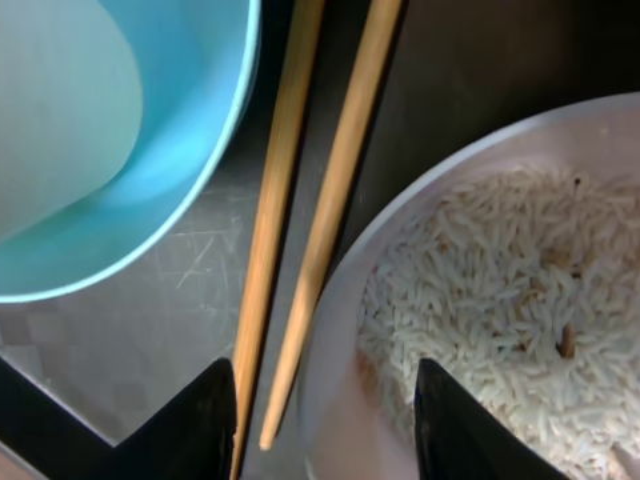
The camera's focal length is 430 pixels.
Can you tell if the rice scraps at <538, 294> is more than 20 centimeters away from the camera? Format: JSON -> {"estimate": false}
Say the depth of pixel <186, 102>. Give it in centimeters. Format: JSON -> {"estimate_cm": 12.2}
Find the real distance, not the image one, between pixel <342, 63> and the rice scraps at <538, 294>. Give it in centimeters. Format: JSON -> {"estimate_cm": 8.1}
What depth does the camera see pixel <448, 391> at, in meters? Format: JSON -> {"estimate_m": 0.075}
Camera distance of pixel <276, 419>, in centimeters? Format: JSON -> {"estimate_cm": 14.5}
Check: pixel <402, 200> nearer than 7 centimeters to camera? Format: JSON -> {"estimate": false}
